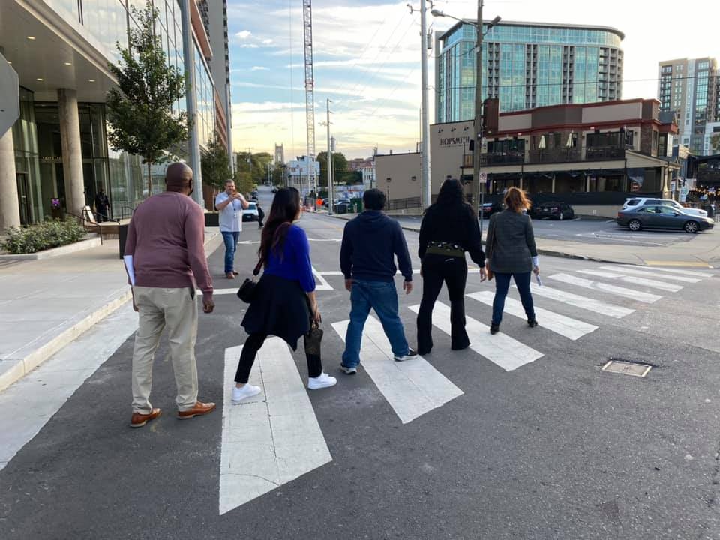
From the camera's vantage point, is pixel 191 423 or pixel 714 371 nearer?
pixel 191 423

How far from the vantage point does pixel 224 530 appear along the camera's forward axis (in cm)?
292

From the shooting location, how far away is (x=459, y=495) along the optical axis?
3264 mm

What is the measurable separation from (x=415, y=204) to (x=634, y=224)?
102 ft

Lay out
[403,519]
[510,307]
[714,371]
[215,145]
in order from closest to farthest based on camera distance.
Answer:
[403,519] < [714,371] < [510,307] < [215,145]

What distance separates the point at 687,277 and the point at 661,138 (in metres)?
43.1

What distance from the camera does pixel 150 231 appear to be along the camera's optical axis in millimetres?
4145

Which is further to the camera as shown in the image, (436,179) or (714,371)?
(436,179)

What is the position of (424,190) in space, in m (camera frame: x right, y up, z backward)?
(3.42, 4.22, -28.94)

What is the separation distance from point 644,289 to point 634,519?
28.8 ft

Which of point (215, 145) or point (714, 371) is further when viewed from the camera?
point (215, 145)

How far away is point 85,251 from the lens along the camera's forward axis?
16250 millimetres

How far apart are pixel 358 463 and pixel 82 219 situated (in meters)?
22.9

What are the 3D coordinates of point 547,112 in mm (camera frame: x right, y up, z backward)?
(16842, 14153, -48625)

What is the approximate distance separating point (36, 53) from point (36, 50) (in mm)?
440

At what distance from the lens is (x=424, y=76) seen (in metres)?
28.5

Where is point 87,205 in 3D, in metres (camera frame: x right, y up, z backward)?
(-13.37, 3.14, -26.59)

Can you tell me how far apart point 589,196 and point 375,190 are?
4407 centimetres

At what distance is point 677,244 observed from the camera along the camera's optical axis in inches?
853

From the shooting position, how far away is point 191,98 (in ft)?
64.4

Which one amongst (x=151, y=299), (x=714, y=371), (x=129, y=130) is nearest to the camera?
(x=151, y=299)

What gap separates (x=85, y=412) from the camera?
456cm

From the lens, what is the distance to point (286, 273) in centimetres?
466
